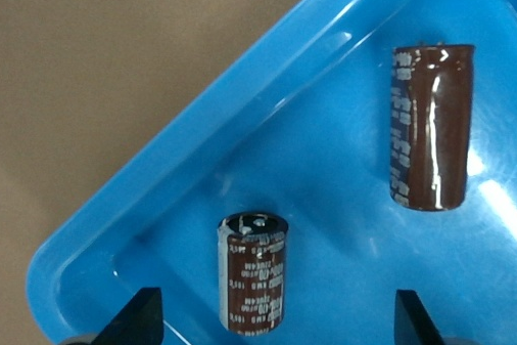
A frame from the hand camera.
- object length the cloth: not visible
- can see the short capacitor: Y
